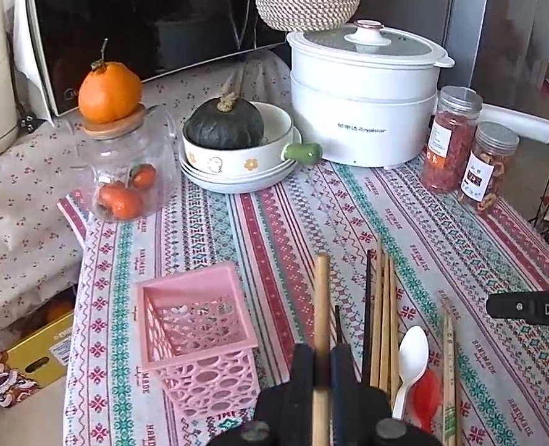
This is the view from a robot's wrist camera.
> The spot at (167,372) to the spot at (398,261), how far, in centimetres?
28 centimetres.
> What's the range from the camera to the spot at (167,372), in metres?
0.22 metres.
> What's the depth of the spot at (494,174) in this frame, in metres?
0.42 metres.
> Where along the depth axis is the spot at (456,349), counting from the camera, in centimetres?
31 centimetres.
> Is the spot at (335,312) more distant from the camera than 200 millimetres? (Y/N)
Y.
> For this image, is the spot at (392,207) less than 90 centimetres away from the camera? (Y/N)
Y.
